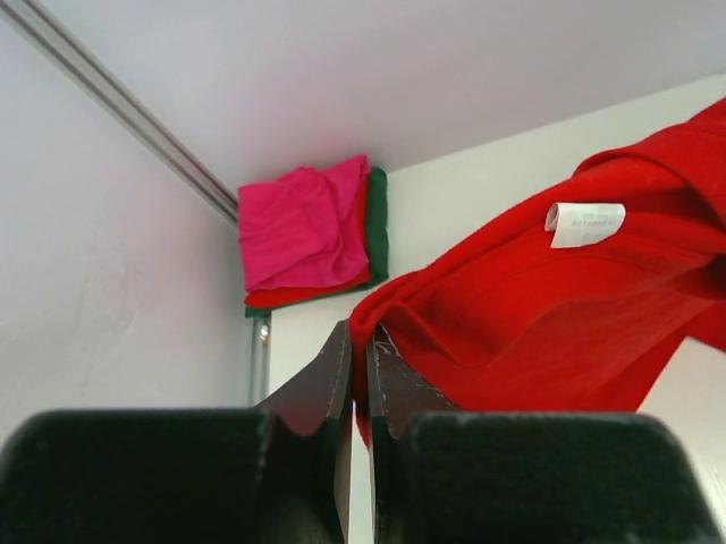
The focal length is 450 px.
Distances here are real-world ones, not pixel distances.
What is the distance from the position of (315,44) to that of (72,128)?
0.297m

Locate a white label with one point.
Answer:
(584,223)

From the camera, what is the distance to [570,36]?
1.774 feet

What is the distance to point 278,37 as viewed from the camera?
51.5 cm

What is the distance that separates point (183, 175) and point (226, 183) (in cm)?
7.4

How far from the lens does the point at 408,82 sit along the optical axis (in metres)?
0.582

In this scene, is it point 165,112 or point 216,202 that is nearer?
point 165,112

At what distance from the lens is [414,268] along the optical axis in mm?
641

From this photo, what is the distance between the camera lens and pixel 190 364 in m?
0.602

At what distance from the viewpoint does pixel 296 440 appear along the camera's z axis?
4.3 centimetres

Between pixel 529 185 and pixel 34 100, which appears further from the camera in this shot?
pixel 529 185

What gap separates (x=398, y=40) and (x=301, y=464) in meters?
0.573

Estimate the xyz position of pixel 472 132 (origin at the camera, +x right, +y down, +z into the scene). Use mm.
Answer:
(160, -221, 665)

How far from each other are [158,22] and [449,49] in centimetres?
33.9

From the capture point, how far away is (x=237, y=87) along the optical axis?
570mm

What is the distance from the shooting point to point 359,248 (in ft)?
2.015

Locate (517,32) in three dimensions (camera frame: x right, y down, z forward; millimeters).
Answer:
(184, -298, 531)

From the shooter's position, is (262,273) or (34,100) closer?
(34,100)
